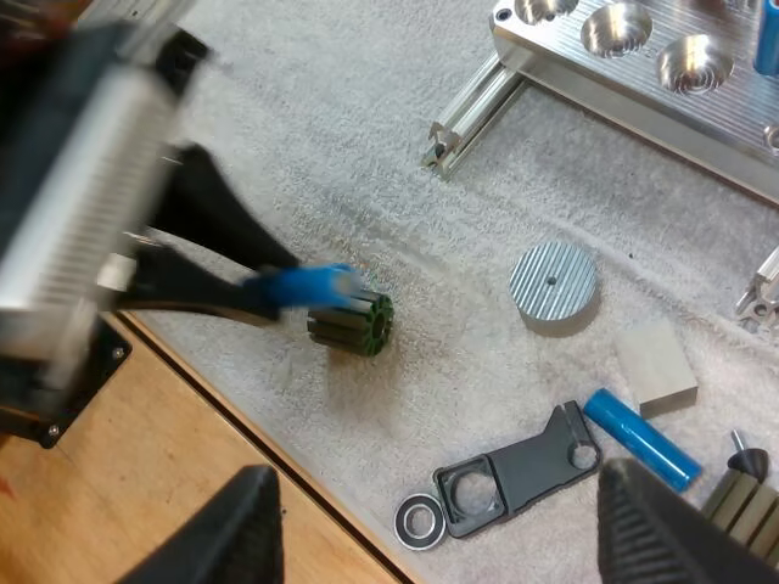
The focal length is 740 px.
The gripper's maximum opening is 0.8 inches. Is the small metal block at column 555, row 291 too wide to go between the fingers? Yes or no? yes
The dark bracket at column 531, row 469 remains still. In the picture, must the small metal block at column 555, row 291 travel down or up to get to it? down
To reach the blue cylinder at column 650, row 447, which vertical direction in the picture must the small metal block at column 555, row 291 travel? down
